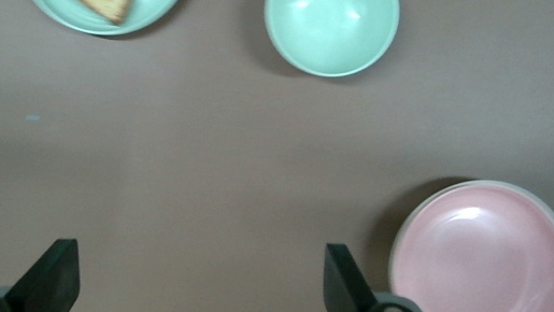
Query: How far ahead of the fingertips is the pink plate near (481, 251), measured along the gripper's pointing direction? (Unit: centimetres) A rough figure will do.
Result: 29
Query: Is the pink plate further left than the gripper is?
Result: no
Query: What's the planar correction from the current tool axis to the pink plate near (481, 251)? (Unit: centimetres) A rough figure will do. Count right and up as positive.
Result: (30, -13)
